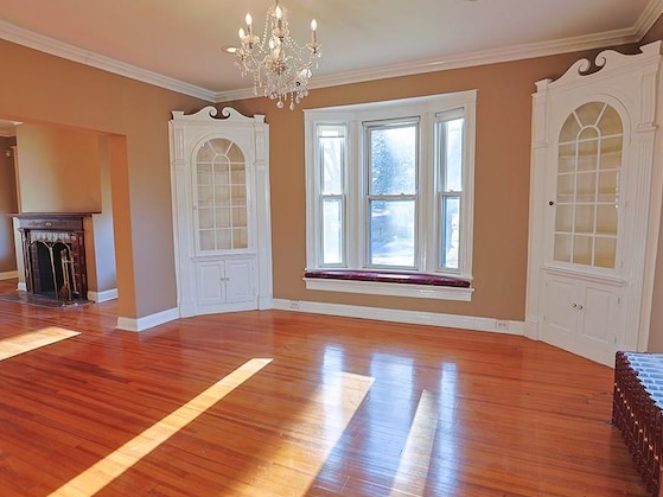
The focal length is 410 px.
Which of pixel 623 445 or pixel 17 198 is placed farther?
pixel 17 198

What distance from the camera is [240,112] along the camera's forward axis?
17.6 feet

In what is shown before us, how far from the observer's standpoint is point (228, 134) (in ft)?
16.8

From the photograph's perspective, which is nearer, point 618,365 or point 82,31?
point 618,365

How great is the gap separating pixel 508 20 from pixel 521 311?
2720 millimetres

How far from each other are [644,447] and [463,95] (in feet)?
11.3

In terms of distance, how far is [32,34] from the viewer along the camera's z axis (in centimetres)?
336

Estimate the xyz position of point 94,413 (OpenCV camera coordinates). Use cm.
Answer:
(-162, 112, 276)

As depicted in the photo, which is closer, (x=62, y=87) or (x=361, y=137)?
(x=62, y=87)

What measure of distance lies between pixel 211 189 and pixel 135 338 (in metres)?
2.00

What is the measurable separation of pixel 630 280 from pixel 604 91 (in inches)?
62.1

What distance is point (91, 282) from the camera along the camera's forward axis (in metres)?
6.09

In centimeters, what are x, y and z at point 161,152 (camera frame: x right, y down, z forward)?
(-200, -113, 480)

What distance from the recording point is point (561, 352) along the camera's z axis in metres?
3.84

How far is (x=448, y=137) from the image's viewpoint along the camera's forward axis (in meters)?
4.66

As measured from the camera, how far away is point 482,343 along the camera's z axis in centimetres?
411

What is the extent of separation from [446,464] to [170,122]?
4503mm

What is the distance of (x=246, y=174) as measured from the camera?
17.1 feet

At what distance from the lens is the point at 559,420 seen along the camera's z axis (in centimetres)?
267

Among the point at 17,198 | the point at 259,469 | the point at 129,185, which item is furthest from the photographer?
the point at 17,198

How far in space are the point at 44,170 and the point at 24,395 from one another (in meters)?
4.73

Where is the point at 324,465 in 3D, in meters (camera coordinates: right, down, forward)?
(-0.04, 1.17, 2.22)

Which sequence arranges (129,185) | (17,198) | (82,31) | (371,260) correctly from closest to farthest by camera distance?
(82,31)
(129,185)
(371,260)
(17,198)
